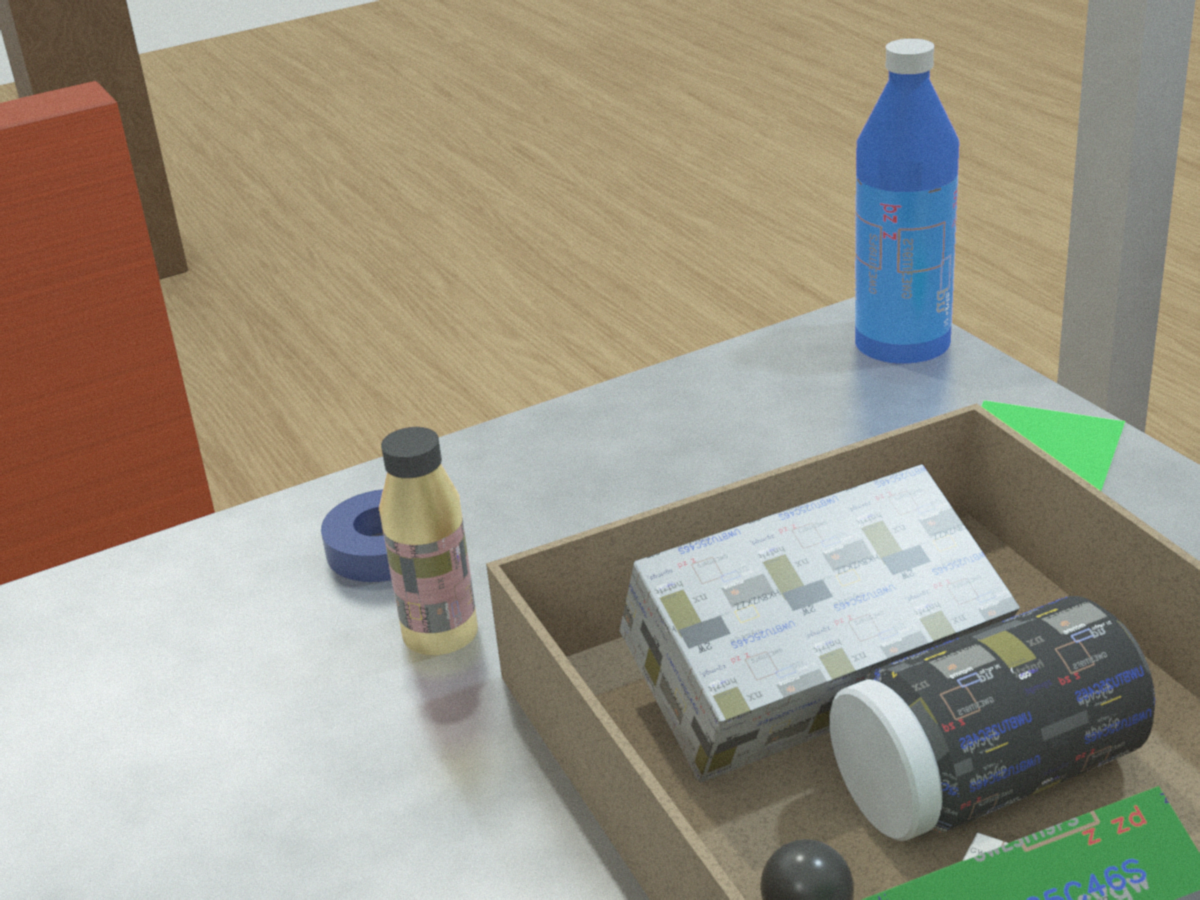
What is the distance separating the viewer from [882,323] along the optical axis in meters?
1.111

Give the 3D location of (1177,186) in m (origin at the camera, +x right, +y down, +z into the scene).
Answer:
(1.256, -0.573, 3.553)

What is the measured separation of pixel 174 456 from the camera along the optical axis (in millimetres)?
2381

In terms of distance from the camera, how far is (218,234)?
372.5 cm

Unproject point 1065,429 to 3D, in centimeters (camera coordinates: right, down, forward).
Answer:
(29.4, -1.3, 103.1)

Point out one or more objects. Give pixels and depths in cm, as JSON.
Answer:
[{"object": "jar", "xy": [992, 717], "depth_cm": 71.0}, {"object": "box", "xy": [802, 614], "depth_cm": 77.2}]

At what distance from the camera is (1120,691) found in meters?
0.730

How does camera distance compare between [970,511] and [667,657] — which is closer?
[667,657]

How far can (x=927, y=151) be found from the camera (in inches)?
41.10

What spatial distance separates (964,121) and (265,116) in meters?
1.832

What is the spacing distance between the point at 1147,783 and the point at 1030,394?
0.368 meters

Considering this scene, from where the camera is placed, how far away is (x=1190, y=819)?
0.741m

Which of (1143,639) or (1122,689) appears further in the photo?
(1143,639)

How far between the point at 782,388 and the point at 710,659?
386 mm

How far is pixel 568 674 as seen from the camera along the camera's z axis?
0.748 metres

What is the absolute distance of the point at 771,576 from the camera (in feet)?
2.569

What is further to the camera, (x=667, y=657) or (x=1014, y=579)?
(x=1014, y=579)

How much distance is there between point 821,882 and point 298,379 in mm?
2534
